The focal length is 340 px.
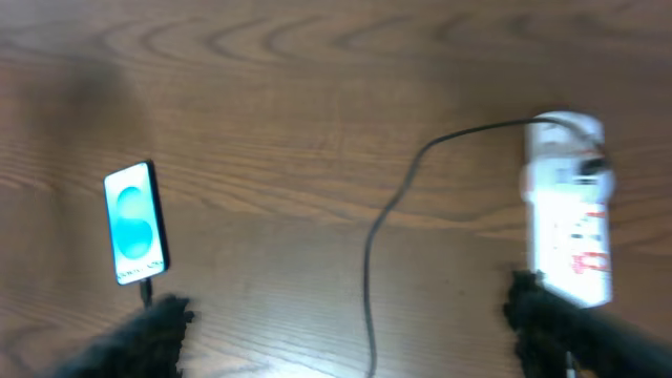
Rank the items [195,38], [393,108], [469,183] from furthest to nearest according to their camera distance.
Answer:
1. [195,38]
2. [393,108]
3. [469,183]

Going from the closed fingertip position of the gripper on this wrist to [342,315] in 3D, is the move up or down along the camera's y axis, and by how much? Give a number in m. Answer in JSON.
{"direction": "down", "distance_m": 0.115}

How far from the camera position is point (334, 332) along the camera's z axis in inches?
15.55

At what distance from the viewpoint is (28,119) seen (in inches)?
21.04

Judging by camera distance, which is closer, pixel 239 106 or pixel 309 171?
pixel 309 171

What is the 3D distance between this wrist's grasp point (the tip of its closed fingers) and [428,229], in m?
0.325

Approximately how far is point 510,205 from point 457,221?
63 millimetres

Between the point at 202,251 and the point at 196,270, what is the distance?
2.5 centimetres

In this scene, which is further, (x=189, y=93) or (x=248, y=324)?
(x=189, y=93)

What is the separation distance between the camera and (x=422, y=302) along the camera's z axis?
1.264ft

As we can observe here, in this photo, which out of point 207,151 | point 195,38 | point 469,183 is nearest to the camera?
point 469,183

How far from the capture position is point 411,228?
40.3 cm

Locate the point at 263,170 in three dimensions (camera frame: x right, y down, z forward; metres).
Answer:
(-0.092, -0.022, 0.450)

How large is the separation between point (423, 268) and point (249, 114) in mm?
302

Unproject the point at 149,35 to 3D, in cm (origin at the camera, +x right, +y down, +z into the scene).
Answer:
(-28.5, -23.7, 52.5)

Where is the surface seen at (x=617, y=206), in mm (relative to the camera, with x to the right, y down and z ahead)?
(313, 21, 370)

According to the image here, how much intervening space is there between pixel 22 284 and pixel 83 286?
100 mm

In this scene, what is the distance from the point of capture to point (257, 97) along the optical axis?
0.472 m

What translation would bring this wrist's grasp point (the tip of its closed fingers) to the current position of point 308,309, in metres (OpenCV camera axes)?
(-0.029, 0.110, 0.311)

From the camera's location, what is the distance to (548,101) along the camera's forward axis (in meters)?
0.405

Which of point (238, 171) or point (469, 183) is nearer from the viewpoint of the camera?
point (469, 183)

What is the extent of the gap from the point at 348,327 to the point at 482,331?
0.148 m

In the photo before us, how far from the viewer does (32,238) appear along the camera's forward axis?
0.491 metres

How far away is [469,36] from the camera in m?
0.437

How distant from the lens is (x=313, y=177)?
17.15 inches

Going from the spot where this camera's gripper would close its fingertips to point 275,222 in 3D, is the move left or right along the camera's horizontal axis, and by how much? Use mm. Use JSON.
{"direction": "left", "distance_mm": 72}

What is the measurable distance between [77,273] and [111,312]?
79 millimetres
